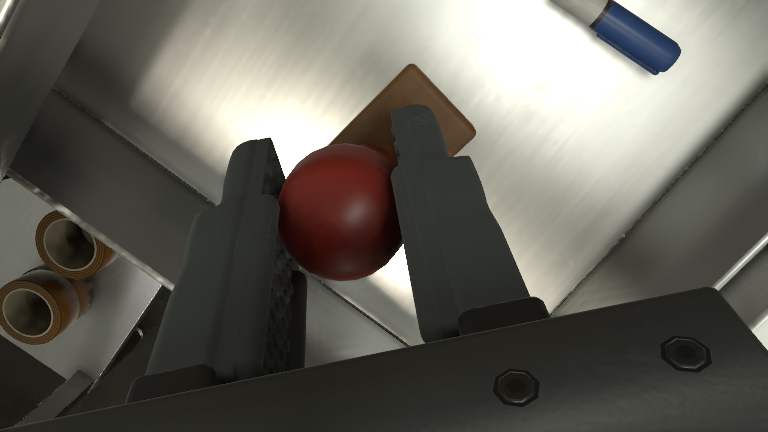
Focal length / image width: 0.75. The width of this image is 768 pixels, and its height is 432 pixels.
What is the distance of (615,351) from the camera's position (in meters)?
0.062

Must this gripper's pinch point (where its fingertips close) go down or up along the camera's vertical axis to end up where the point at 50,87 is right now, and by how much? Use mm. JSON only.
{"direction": "up", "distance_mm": 37}

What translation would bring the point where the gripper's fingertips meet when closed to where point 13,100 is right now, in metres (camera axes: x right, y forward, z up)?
(-0.122, 0.054, 0.029)

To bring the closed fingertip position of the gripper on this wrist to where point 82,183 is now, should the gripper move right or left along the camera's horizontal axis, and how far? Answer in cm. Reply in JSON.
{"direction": "left", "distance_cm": 14.6}

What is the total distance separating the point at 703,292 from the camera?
66 millimetres

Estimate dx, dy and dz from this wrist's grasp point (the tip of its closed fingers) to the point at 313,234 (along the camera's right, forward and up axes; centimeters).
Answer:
(-0.4, -3.1, -1.6)

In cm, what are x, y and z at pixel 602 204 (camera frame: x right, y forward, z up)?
(13.4, 35.5, 0.7)

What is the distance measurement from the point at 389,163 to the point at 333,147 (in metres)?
0.013

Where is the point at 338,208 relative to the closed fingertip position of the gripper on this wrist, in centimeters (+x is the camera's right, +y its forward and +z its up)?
(0.1, -3.3, -1.1)

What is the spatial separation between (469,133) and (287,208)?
0.073 meters

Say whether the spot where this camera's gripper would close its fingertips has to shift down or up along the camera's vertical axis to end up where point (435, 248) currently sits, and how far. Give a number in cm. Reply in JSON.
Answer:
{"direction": "down", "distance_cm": 1.8}

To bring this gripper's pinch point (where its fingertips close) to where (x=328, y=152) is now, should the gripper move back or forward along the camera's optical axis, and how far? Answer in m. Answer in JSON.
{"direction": "back", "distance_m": 0.025}

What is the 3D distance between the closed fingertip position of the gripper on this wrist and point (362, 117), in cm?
3.1

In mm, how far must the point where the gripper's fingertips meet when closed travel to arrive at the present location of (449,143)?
40

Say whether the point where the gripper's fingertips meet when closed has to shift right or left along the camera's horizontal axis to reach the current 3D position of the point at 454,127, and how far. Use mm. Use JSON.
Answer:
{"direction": "right", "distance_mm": 32}

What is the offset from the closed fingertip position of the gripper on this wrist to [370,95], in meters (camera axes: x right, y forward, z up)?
(0.003, 0.198, 0.061)

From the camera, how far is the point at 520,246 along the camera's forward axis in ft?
1.202

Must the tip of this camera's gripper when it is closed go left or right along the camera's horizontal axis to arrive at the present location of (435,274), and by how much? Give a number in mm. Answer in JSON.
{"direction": "right", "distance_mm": 19}

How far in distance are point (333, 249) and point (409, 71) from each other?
7.3cm

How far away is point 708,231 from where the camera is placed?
0.941ft
